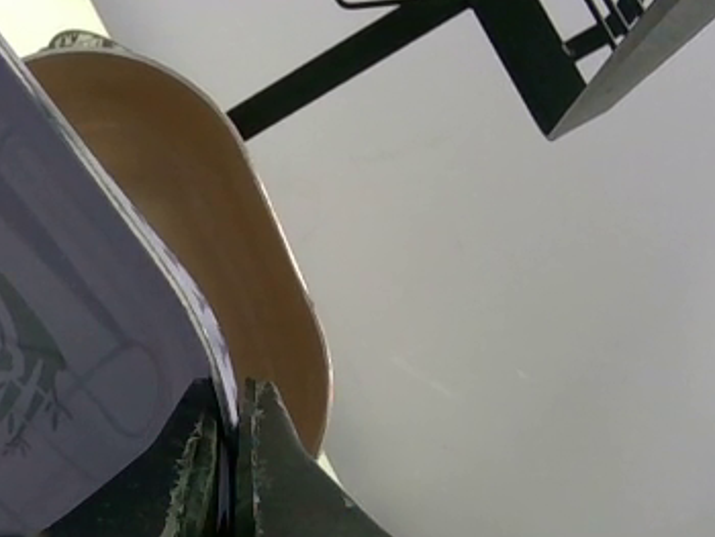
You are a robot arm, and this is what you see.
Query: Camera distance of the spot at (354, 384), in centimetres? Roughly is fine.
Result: 69 centimetres or so.
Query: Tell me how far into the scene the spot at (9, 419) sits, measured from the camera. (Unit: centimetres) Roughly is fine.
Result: Close to 15 centimetres.
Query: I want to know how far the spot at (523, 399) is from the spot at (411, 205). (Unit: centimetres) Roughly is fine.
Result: The distance is about 18 centimetres.
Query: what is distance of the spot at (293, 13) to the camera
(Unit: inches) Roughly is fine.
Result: It's 27 inches away.
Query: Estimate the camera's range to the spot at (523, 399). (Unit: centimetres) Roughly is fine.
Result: I'd estimate 67 centimetres.
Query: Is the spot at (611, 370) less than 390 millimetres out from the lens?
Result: no
